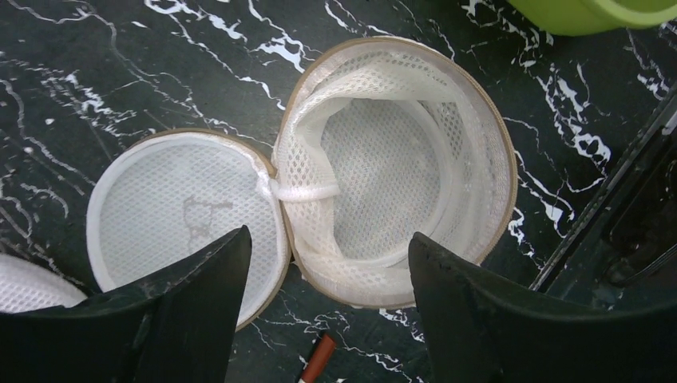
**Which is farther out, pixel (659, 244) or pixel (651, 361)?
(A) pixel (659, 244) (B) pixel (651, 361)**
A

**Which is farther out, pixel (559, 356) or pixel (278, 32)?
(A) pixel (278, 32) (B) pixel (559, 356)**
A

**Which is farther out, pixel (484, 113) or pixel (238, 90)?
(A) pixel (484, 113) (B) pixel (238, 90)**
B

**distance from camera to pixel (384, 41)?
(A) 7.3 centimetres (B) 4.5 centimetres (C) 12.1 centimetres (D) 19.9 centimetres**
D

